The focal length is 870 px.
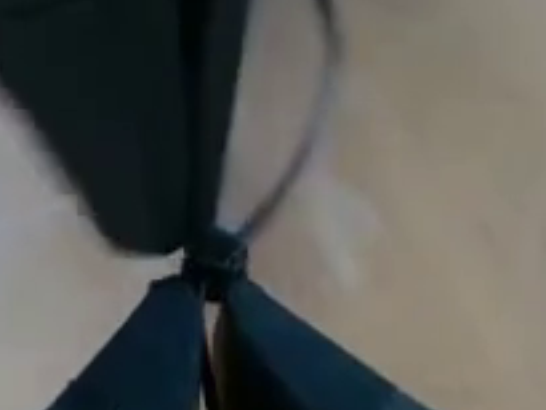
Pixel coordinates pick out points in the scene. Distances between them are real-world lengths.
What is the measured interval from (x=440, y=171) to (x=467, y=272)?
0.02m

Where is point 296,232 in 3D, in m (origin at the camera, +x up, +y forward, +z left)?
(-0.005, 0.148, -0.003)

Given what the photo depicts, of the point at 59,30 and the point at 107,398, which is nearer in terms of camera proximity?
the point at 107,398

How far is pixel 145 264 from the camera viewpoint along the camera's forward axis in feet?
0.48

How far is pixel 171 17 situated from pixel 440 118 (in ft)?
0.22

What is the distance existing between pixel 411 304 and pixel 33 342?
6.2cm

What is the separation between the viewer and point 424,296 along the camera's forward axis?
14.4 centimetres

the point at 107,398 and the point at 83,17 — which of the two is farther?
the point at 83,17

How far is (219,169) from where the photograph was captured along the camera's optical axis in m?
0.11

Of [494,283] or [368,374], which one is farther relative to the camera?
[494,283]

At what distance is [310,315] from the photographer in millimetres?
143

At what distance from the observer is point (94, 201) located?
0.361 feet

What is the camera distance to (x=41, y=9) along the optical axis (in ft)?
0.32

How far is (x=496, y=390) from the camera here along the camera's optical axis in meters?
0.14

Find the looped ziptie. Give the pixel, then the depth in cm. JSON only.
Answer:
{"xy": [304, 83], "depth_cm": 15.8}

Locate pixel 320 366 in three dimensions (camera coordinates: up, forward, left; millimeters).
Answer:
(-15, 80, -4)

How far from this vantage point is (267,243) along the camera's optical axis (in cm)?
14.8

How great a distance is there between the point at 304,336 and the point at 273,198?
6.5cm
